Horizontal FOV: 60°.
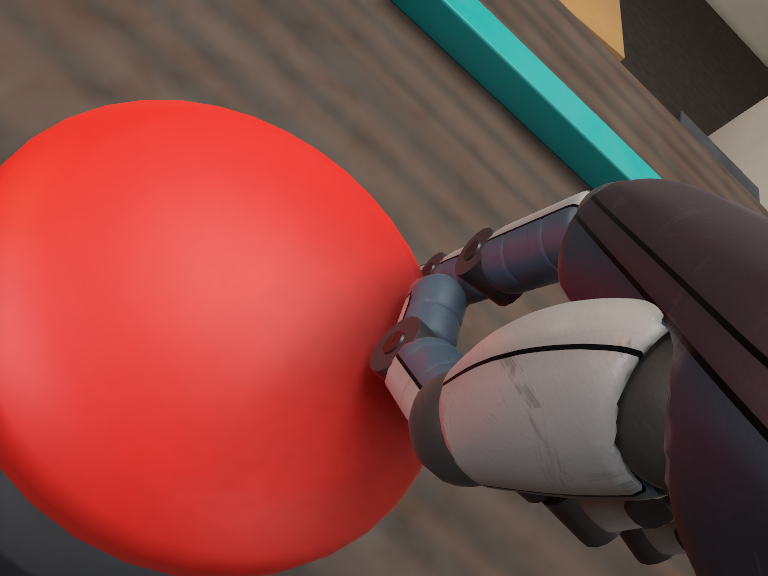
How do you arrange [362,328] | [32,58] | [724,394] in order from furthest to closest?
[32,58] → [362,328] → [724,394]

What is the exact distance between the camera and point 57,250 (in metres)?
0.11

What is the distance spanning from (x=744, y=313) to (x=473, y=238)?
0.301 ft

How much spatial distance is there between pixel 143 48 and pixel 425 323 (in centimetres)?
20.3

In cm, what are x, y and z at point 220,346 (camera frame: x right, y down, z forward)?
(-3.0, 1.1, 12.1)

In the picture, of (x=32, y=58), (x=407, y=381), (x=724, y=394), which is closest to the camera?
(x=724, y=394)

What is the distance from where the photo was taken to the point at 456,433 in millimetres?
95

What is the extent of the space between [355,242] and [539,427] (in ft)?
0.27

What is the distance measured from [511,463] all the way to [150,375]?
0.201 feet

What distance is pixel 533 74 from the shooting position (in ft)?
1.35

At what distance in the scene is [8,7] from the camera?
0.24 meters

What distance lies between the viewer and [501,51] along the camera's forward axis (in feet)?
1.32

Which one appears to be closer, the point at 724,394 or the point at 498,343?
the point at 724,394

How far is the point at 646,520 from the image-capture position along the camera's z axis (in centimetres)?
10.9

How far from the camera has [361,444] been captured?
0.13 metres

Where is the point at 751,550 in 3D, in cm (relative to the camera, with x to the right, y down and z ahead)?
(3.1, 2.2, 5.6)

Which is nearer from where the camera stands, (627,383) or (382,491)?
(627,383)

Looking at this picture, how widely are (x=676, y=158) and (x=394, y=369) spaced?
49.9 centimetres

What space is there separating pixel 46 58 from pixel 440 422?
0.724 feet

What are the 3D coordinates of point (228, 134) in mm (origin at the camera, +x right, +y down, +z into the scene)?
(-34, -34, 146)

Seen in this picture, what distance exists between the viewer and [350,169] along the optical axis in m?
0.31

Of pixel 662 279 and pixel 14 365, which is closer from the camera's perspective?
pixel 662 279

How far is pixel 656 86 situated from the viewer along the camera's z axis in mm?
2963
